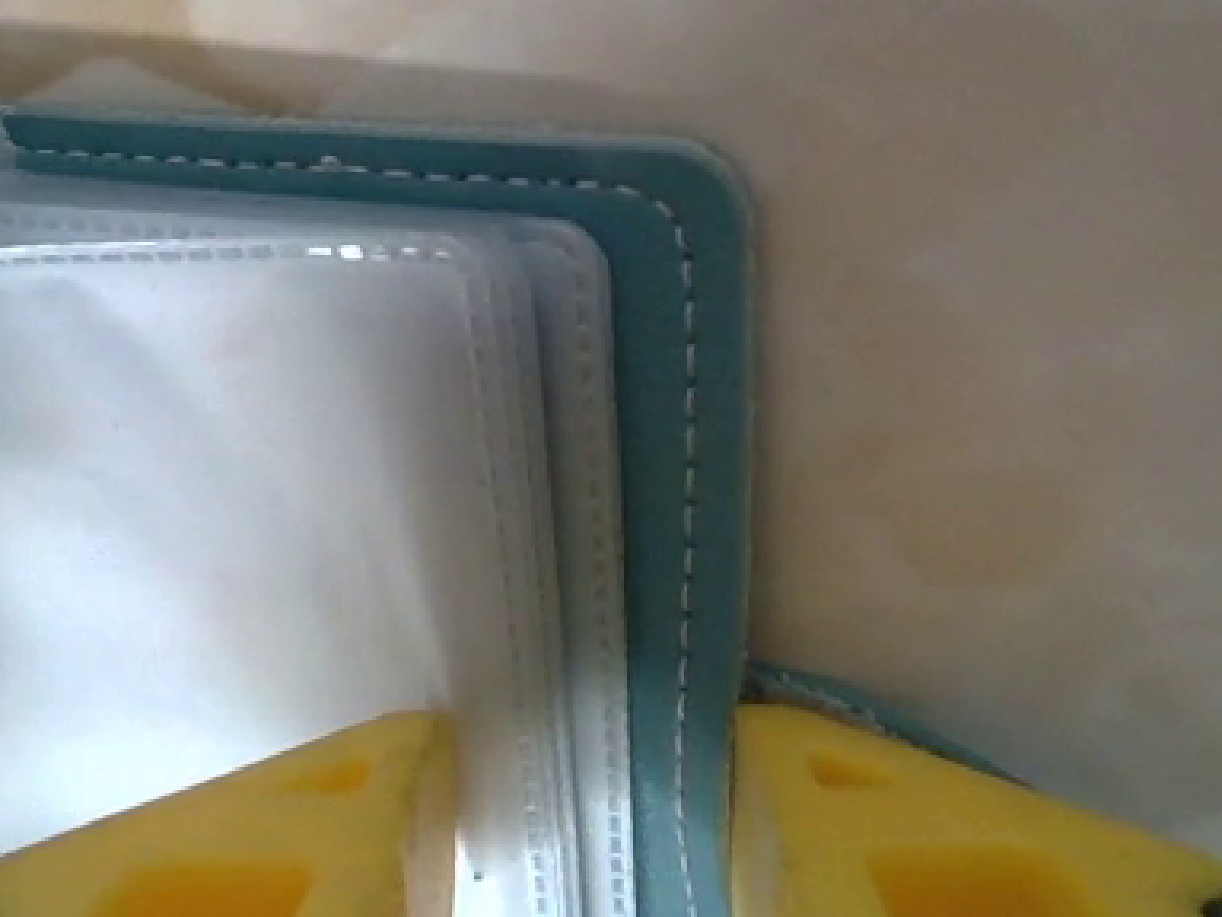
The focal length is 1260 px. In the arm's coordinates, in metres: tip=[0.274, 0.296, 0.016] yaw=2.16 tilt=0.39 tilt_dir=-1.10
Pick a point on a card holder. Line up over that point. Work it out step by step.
Card holder: at (688, 440)
Where the gripper would land: (594, 767)
Error right in the picture ≈ 0.006 m
Error up in the picture ≈ 0.029 m
Picture right, in the arm's axes = (cos(yaw), sin(yaw)) = (cos(2.16), sin(2.16)) = (-0.556, 0.831)
Picture up, in the arm's axes = (-sin(yaw), cos(yaw)) = (-0.831, -0.556)
Move = error right * picture right + error up * picture up = 0.006 * (-0.556, 0.831) + 0.029 * (-0.831, -0.556) = (-0.027, -0.011) m
Goal = tip + move = (0.274, 0.296) + (-0.027, -0.011) = (0.247, 0.285) m
Distance to move = sqrt((-0.027)^2 + (-0.011)^2) = 0.029 m
Lined up before the move (within 0.02 m)? 0.029 >= 0.02, so no
